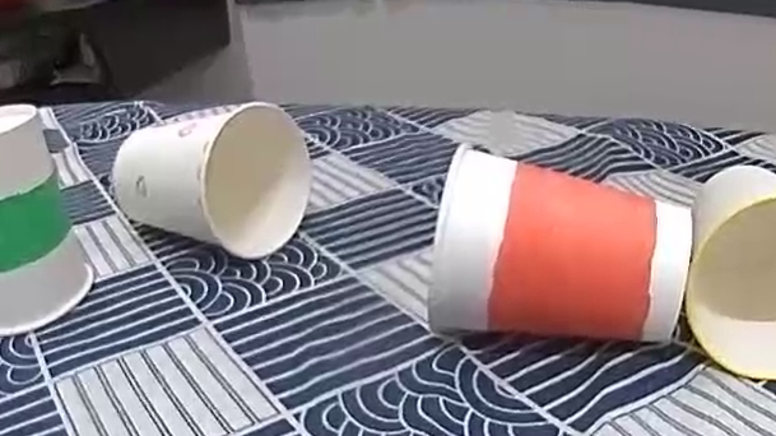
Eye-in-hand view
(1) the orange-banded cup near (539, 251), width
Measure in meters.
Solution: 0.059 m.
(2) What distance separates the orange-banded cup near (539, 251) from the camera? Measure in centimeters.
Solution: 27.5 cm.
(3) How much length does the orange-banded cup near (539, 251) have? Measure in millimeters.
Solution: 90 mm.
